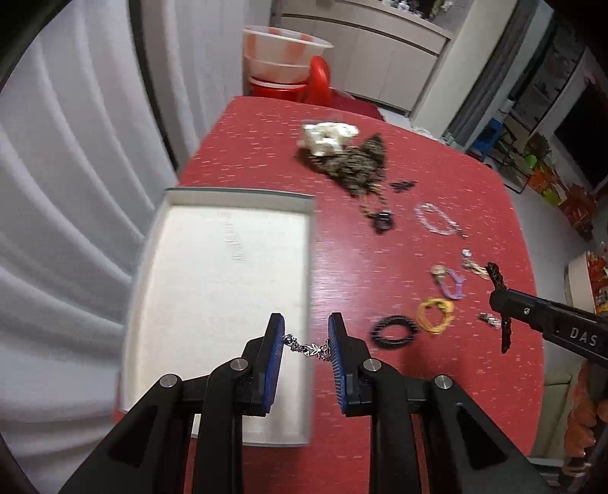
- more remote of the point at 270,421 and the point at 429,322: The point at 429,322.
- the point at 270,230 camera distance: 292 millimeters.
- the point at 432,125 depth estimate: 1401 millimeters.
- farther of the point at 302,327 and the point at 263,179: The point at 263,179.
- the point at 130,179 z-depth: 346 millimeters.
